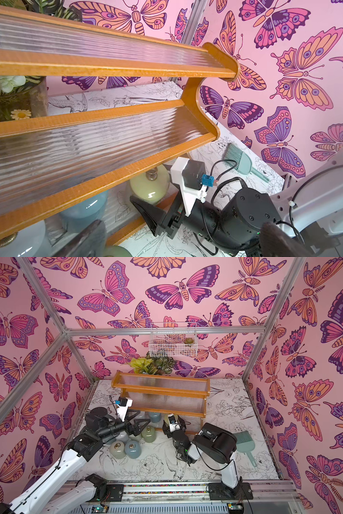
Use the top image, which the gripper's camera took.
### 30 cm forward along the gripper axis — would that still leave it short of the yellow-green canister @ (149, 187)? Reply YES or NO.
NO

### Is the yellow-green canister @ (149, 187) on the gripper's right or left side?
left

